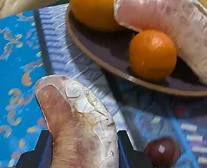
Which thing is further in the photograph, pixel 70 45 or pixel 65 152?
pixel 70 45

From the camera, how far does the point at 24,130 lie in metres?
0.124

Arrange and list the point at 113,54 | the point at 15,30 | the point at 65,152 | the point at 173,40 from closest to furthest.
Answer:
the point at 65,152
the point at 173,40
the point at 113,54
the point at 15,30

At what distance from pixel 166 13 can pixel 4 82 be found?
0.141m

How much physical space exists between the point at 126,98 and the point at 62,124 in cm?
5.6

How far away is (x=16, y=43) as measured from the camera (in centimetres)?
17.4

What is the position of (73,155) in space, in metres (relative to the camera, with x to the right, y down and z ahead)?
(-0.017, 0.041, 0.105)

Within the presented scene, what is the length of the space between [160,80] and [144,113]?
2.7cm

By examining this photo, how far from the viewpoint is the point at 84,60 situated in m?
0.169

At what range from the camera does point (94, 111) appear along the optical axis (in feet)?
0.380

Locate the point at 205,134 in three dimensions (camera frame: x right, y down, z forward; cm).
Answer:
(8.2, 4.0, 13.6)

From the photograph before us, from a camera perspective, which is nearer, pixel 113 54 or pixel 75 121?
pixel 75 121

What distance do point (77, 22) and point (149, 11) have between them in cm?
7.0

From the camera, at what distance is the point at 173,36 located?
0.450 feet

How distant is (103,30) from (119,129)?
8.8 cm

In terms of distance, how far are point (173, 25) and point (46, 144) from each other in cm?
12.1

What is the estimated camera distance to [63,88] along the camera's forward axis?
0.417 ft

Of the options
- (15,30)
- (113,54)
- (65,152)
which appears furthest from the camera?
(15,30)

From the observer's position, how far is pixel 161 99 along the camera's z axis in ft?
0.497

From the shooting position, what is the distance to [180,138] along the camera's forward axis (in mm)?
133

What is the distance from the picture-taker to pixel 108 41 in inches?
6.86

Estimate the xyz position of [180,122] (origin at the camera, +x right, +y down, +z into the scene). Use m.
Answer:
(0.061, 0.030, 0.140)

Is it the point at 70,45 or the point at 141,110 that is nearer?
the point at 141,110
